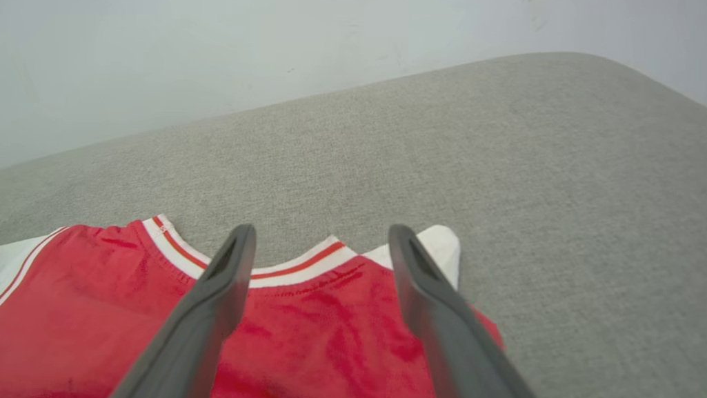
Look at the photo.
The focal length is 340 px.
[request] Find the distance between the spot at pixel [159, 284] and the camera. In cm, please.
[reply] 17.9cm
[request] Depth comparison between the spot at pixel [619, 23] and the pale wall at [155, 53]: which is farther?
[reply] the spot at pixel [619, 23]
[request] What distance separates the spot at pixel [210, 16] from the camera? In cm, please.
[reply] 45.5cm
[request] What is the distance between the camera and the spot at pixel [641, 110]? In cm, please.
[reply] 27.6cm
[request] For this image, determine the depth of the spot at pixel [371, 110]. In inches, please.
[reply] 12.7in
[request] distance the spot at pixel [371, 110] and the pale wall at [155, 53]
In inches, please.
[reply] 14.3in
